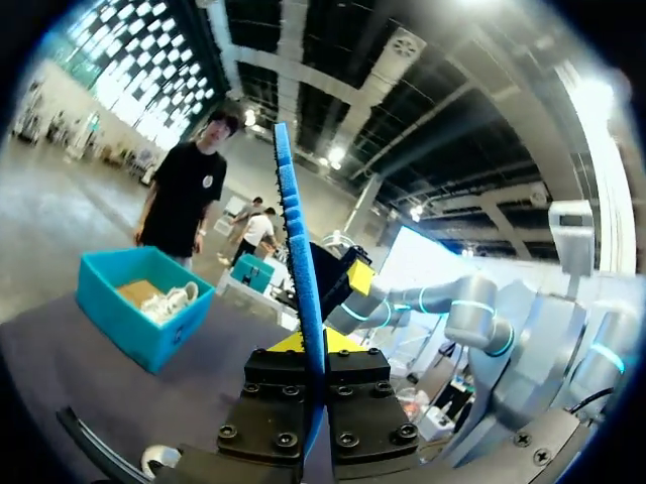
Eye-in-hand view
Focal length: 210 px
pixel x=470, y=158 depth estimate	402 cm
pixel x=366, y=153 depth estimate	647 cm
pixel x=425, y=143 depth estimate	457 cm
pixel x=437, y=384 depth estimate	207 cm
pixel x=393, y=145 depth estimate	538 cm
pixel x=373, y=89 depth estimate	374 cm
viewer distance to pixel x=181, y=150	96 cm
